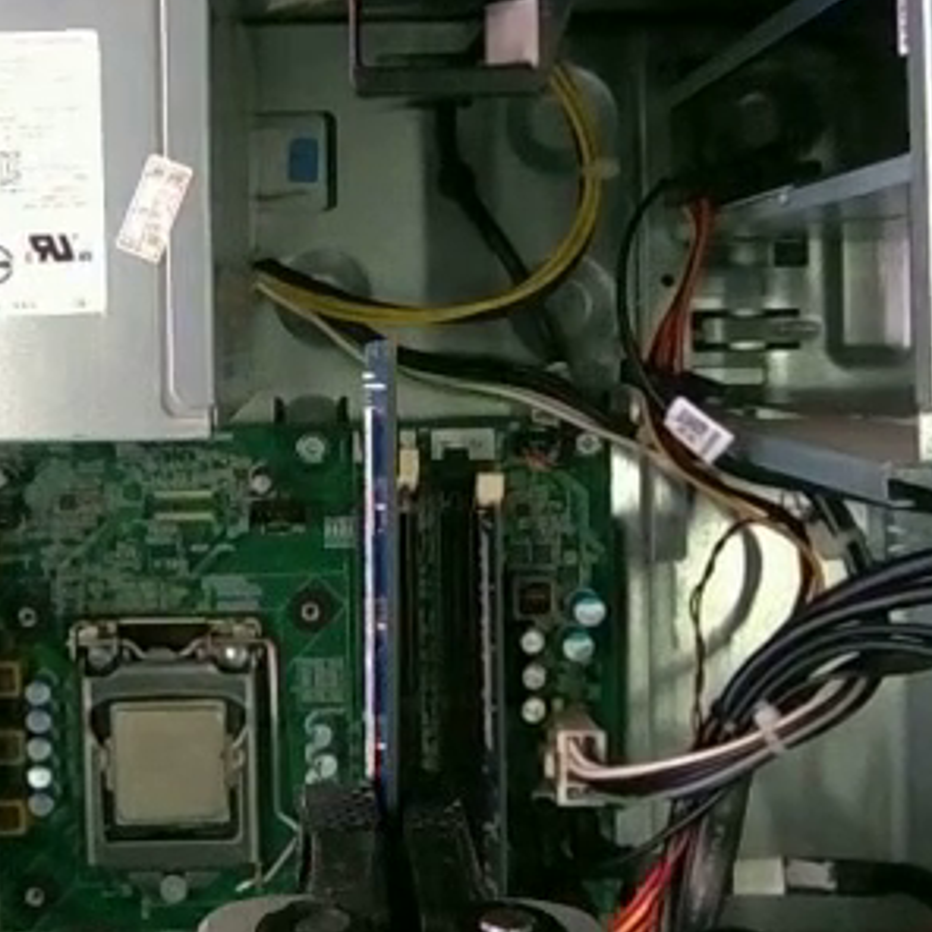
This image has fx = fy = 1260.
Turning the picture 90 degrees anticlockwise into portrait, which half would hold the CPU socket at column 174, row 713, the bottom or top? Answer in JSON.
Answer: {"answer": "bottom"}
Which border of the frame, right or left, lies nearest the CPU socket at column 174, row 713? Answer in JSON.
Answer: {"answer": "left"}
